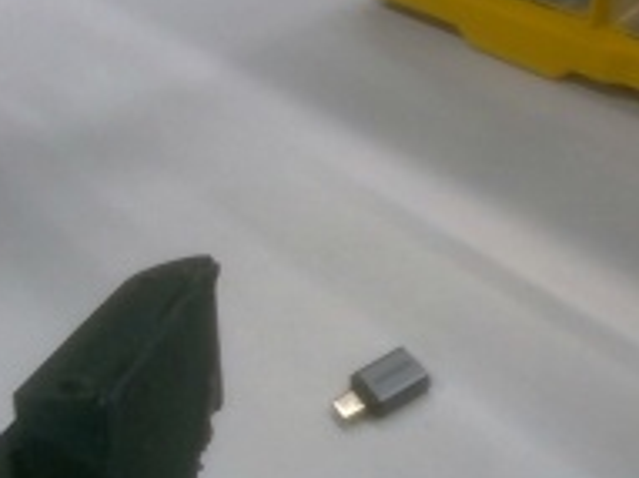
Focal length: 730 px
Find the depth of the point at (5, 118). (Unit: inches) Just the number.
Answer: 13.4
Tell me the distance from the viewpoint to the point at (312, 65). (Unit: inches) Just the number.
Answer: 13.6
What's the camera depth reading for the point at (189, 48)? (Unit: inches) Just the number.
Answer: 14.6
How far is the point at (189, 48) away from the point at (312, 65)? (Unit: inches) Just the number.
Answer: 2.7
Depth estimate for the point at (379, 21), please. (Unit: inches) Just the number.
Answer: 14.5
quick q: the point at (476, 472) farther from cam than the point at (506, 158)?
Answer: No.
